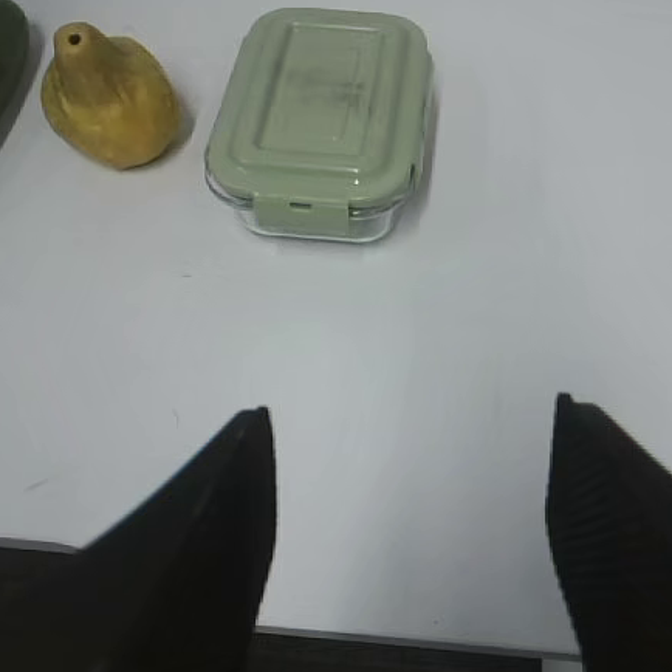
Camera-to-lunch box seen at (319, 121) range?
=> 38.0 cm.
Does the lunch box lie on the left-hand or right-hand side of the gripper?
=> Left.
